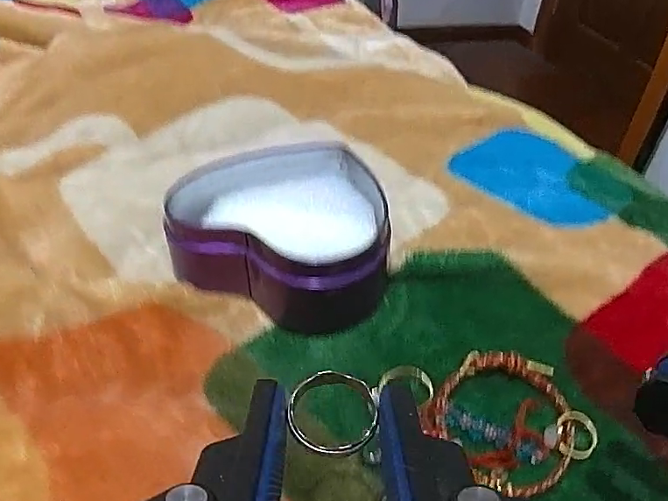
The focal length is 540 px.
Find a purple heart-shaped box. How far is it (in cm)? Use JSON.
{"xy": [291, 229], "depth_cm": 24.0}
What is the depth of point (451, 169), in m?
0.318
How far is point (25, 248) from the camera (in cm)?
23.7
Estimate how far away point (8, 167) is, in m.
0.277
